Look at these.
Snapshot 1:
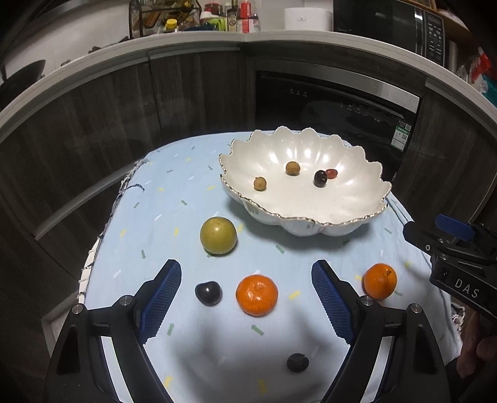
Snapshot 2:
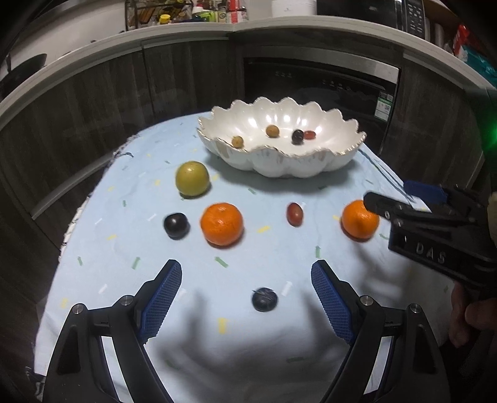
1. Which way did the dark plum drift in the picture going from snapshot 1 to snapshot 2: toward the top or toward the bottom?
toward the top
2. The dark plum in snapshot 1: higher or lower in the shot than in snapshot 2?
lower
